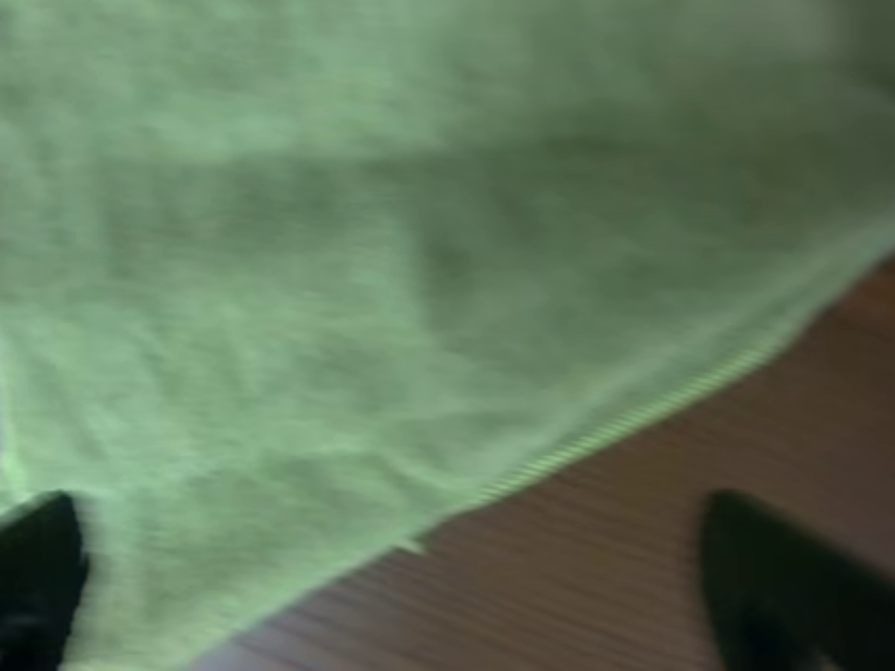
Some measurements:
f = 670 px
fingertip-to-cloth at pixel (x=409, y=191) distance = 12.1 cm.
